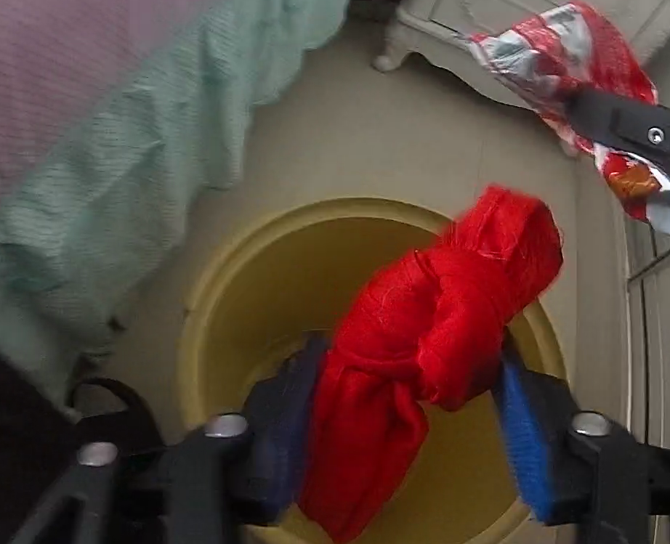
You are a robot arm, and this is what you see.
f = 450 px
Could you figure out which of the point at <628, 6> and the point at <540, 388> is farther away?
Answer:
point at <628, 6>
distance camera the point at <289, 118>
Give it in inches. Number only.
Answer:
29.1
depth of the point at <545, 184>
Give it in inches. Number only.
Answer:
31.6
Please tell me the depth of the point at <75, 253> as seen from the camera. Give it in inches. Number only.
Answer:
11.3
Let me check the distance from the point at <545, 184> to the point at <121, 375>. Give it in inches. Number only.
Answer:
31.7
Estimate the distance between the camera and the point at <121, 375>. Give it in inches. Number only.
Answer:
19.7
